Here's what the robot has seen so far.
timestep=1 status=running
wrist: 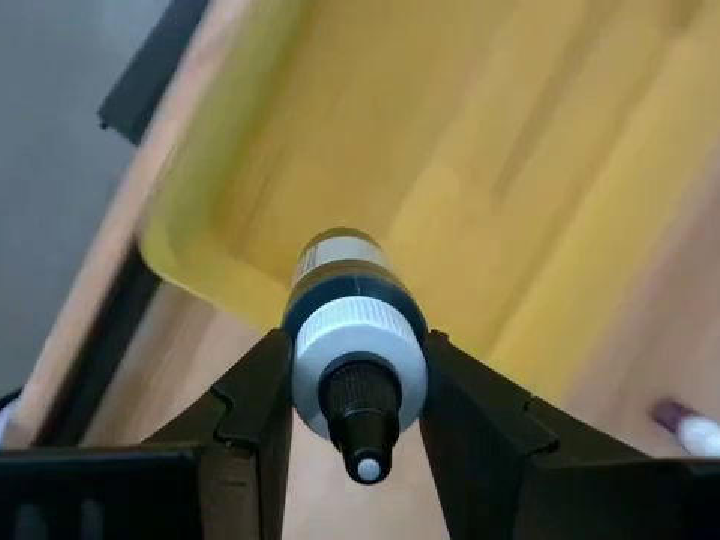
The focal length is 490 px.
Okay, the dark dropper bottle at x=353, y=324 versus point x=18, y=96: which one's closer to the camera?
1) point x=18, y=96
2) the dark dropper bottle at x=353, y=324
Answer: 2
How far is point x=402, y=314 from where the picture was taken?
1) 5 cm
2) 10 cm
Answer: 2
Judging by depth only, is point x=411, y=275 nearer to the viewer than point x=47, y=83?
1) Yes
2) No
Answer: 1
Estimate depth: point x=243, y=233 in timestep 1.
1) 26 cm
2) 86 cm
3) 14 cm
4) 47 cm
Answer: 1
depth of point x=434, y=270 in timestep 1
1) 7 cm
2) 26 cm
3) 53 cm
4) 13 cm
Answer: 2
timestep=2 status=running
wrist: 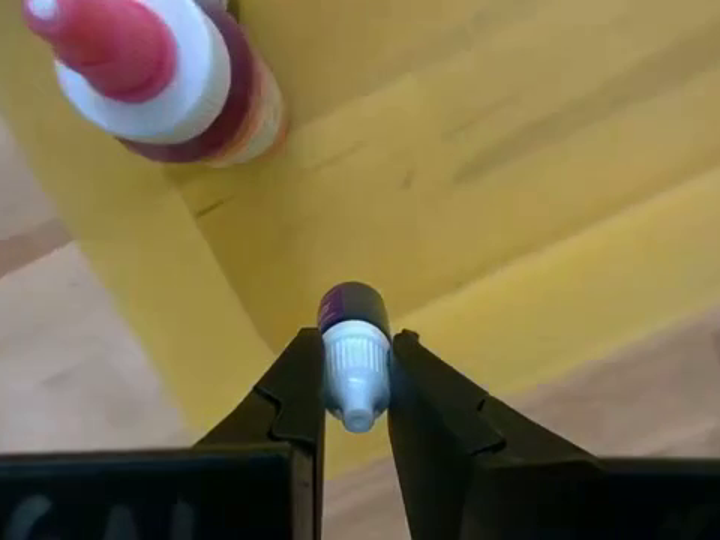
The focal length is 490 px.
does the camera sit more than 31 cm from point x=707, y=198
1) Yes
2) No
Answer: 2
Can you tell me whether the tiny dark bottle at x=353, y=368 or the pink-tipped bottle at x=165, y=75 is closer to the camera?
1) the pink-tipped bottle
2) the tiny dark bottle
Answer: 1
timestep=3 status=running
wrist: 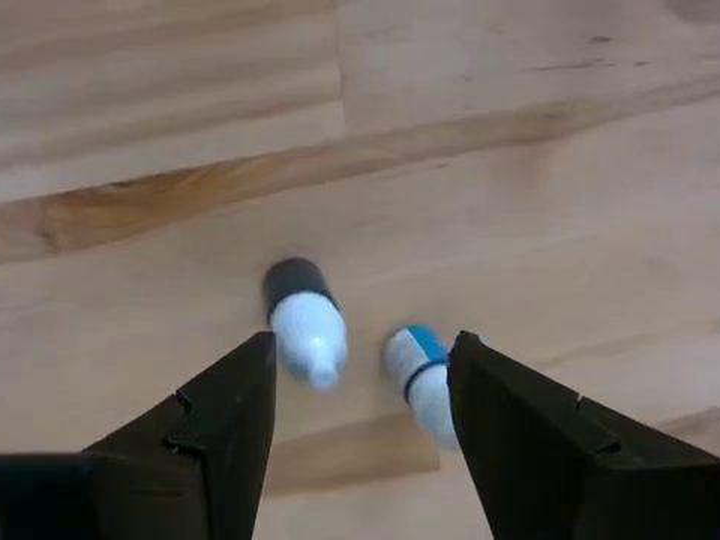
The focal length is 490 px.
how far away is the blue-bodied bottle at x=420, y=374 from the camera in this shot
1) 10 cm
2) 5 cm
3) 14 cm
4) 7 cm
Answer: 3
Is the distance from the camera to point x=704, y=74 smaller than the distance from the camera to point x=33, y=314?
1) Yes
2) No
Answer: 2
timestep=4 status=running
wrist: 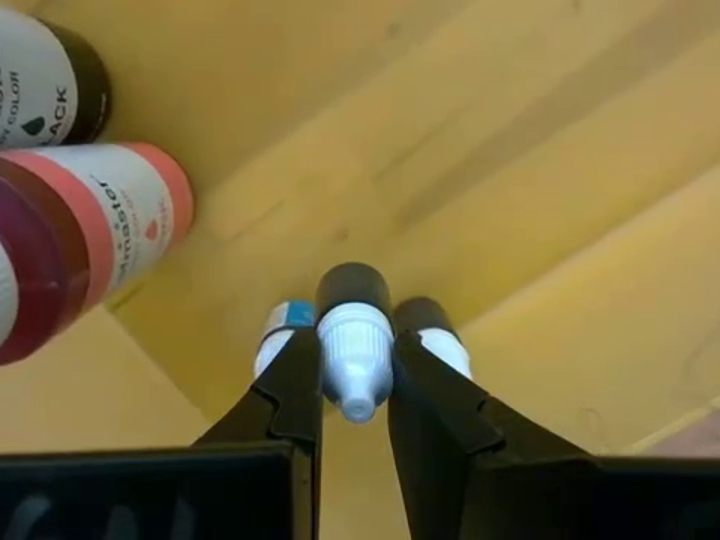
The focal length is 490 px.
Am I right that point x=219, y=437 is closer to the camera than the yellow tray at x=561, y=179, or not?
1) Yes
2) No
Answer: 1
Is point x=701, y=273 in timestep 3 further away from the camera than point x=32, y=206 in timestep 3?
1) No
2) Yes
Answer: 2
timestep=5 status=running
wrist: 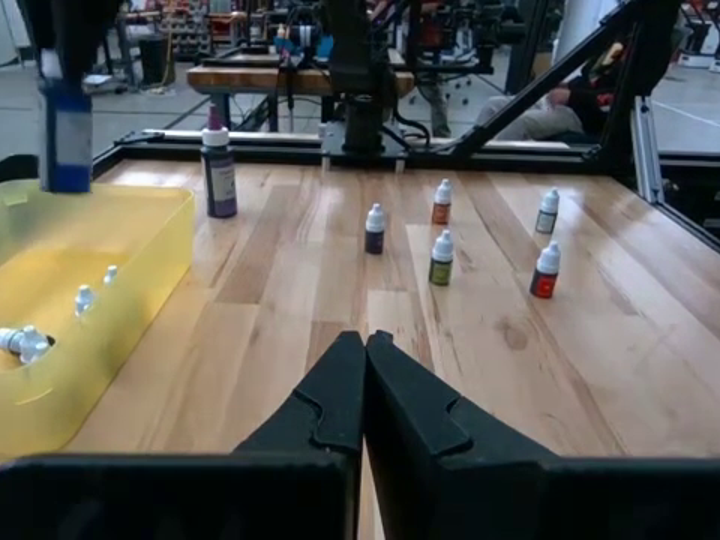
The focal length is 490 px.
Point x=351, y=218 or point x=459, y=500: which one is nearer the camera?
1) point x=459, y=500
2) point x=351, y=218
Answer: 1
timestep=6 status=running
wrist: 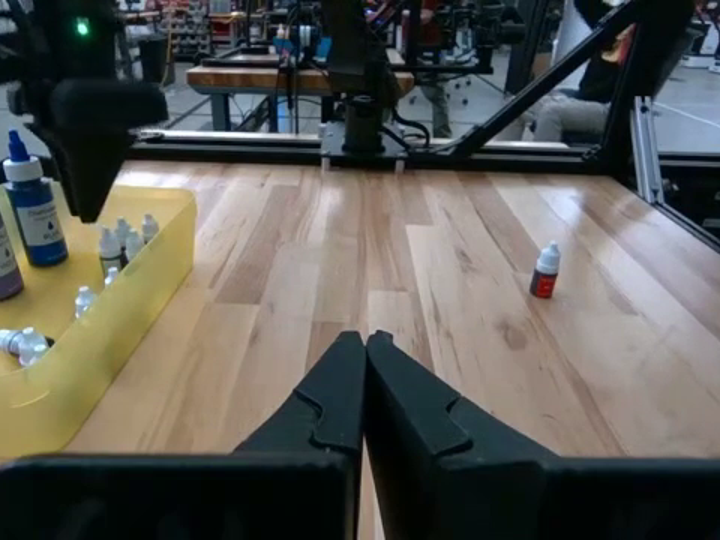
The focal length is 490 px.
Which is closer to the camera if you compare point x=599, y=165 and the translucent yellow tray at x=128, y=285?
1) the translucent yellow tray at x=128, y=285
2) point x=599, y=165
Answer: 1
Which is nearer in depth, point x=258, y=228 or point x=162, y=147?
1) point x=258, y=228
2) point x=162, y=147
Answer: 1
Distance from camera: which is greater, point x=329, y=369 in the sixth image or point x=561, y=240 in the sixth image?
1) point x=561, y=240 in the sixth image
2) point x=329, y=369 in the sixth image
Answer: 1
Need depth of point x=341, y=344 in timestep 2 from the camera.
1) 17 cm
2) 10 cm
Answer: 2
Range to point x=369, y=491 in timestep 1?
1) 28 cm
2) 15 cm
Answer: 1
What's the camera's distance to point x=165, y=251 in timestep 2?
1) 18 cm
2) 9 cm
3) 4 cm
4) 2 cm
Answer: 1
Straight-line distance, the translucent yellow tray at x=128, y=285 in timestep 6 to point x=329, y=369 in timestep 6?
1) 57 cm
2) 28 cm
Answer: 2
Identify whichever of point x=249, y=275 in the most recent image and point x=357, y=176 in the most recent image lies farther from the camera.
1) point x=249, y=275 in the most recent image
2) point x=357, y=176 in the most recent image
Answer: 2
